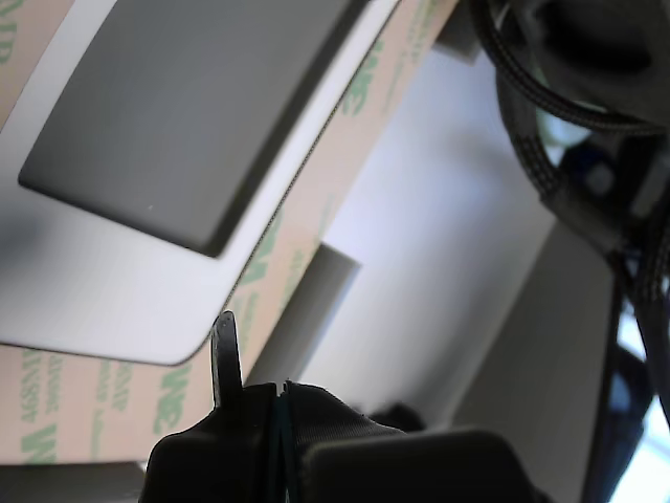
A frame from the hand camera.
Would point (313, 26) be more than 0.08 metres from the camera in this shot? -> Yes
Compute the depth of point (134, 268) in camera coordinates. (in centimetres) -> 16.4 centimetres
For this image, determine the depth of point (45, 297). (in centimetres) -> 14.3 centimetres
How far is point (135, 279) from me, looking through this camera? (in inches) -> 6.5 inches
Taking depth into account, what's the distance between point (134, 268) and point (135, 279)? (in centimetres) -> 0.3 centimetres
